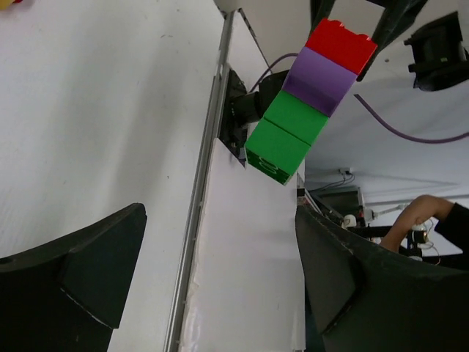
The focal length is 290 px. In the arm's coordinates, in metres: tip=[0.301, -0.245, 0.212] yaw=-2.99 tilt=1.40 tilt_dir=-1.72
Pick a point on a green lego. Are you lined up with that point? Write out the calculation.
Green lego: pixel (275, 152)
Where the gripper would land if lowered straight down: (20, 237)
Gap right in the picture ≈ 0.013 m
Gap up in the picture ≈ 0.032 m
Picture right, in the arm's axes = (cos(yaw), sin(yaw)) = (cos(-2.99), sin(-2.99)) = (-0.989, -0.151)
Picture up, in the arm's axes = (-sin(yaw), cos(yaw)) = (0.151, -0.989)
Move = gap right · picture right + gap up · picture up = 0.013 · (-0.989, -0.151) + 0.032 · (0.151, -0.989) = (-0.008, -0.034) m
Target = tip + move = (0.301, -0.245) + (-0.008, -0.034) = (0.293, -0.279) m
Length of the move = √((-0.008)² + (-0.034)²) = 0.035 m
Lined up (within 0.02 m)? 0.035 ≥ 0.02, so no
